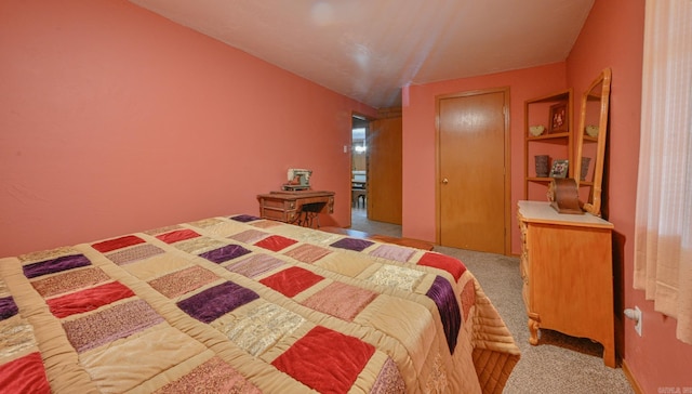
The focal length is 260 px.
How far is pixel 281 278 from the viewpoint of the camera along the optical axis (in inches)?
38.3

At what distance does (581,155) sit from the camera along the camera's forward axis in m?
2.10

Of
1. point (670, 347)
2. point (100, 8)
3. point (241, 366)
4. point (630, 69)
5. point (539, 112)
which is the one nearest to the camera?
point (241, 366)

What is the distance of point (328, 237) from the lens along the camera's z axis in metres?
1.52

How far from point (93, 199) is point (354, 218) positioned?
4388 millimetres

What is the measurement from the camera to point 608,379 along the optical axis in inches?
53.3

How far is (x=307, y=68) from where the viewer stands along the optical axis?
3.21 metres

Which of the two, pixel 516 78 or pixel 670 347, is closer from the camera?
pixel 670 347

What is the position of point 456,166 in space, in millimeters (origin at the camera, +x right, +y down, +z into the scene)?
(1510, -420, 3561)

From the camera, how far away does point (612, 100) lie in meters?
1.61

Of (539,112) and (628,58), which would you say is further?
(539,112)

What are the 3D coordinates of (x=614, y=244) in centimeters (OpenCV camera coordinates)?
(160, 28, 156)

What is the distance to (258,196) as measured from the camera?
116 inches

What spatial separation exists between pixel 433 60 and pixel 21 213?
364 cm

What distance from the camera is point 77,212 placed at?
177cm

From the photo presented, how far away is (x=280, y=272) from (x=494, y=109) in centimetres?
341

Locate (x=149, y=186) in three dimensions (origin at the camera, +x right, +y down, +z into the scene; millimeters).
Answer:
(-1575, -82, 2098)

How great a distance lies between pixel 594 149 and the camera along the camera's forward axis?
1.83m

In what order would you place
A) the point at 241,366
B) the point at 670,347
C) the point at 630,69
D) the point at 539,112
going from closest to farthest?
the point at 241,366, the point at 670,347, the point at 630,69, the point at 539,112

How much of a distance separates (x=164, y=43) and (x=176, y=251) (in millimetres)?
1872

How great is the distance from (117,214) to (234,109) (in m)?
1.37

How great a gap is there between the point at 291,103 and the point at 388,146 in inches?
94.8
